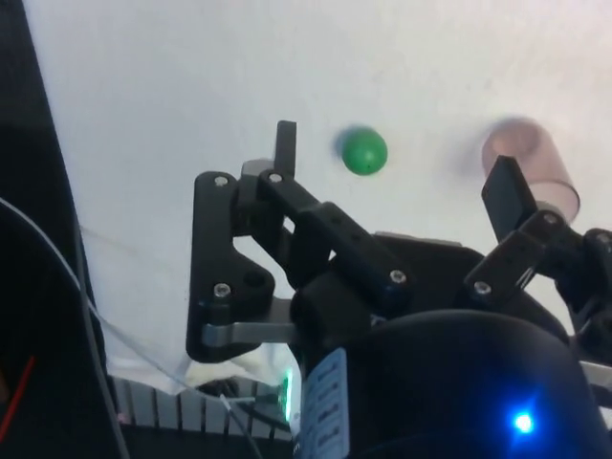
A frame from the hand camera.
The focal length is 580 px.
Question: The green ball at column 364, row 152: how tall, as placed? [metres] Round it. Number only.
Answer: 0.03

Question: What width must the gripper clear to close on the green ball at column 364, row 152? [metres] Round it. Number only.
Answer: 0.04

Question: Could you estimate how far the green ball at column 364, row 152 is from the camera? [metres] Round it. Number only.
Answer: 0.54

